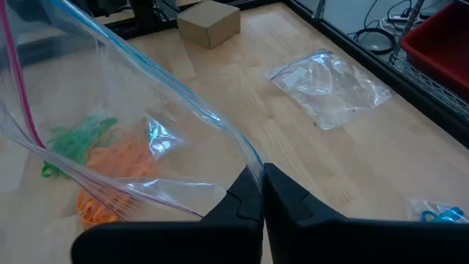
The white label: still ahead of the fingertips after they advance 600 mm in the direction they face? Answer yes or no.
No
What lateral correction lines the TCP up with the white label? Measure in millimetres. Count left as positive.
-84
